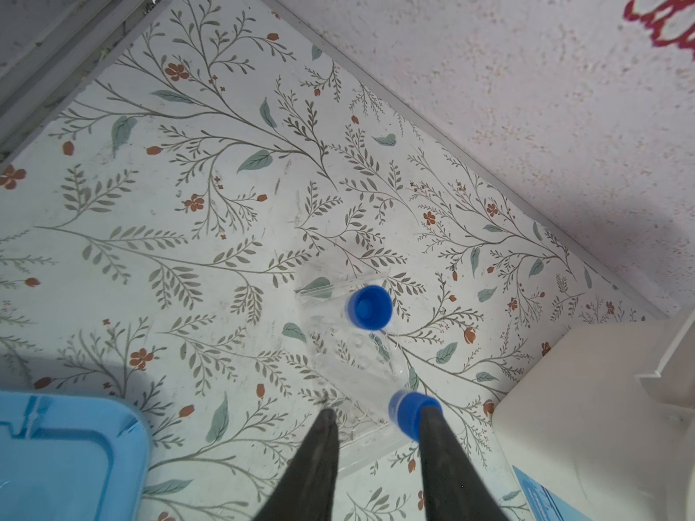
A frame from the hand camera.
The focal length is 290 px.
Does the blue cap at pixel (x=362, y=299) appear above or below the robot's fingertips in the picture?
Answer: above
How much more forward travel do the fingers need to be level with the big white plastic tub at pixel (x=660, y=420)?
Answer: about 2.5 inches
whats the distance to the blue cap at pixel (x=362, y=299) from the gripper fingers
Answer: about 1.6 inches
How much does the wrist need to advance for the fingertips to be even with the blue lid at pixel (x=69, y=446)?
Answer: about 2.2 inches
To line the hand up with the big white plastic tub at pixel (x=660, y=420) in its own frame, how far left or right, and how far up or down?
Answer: right by 7.3 inches; down by 3.5 inches
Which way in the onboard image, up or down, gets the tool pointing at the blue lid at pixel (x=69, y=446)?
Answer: down
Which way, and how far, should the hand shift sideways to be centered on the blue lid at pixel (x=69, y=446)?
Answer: left by 7.7 inches
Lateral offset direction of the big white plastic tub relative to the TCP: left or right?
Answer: right
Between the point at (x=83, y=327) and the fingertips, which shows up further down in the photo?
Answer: the fingertips
